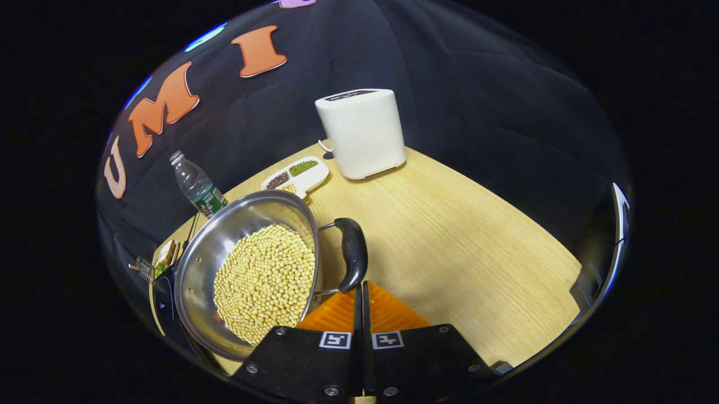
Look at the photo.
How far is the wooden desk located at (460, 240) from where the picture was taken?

6.8 in

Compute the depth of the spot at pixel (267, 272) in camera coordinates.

7.6 in

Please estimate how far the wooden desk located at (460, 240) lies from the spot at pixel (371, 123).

8.0 in

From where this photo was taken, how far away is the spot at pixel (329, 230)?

9.1 in

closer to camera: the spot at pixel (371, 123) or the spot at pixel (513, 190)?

The spot at pixel (371, 123)

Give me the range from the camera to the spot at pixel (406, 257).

7.0 in

